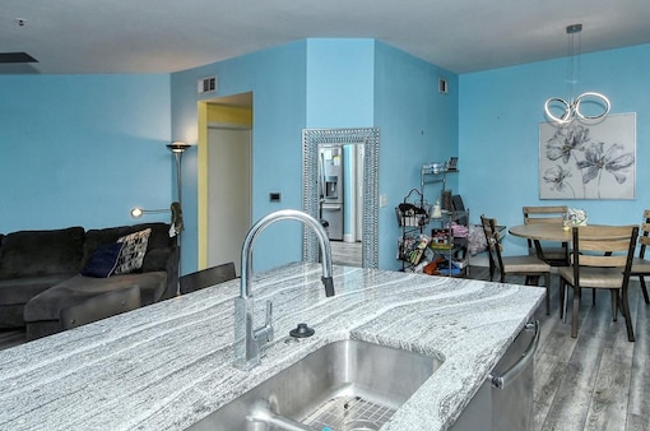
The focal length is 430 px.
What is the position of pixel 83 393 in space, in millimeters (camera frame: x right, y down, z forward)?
(-512, 377, 947)

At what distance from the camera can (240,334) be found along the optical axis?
1.05 metres

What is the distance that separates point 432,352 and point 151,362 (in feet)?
2.32

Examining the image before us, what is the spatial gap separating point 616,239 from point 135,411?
3434 mm

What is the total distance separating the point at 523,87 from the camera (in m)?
5.25

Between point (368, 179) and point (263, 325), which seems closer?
point (263, 325)

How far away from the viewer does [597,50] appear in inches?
181

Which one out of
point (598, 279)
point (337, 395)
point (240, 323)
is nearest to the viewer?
point (240, 323)

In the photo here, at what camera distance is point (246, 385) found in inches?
38.7

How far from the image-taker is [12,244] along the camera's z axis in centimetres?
429

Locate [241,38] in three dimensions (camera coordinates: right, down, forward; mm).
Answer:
(-762, -1618, 3926)

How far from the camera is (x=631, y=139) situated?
15.3 ft

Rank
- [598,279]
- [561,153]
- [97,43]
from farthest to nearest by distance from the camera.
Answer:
1. [561,153]
2. [97,43]
3. [598,279]

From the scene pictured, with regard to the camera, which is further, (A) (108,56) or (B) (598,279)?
(A) (108,56)

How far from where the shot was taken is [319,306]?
151 cm

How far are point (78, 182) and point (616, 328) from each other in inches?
223

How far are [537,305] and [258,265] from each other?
3.32m

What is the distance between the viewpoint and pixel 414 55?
4.57 m

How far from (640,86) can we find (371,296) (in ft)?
15.5

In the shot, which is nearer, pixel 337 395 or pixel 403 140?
pixel 337 395

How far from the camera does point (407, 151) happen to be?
14.7ft

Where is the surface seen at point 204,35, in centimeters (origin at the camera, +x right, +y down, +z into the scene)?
(-106, -160, 380)

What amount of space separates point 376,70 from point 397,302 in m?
2.97
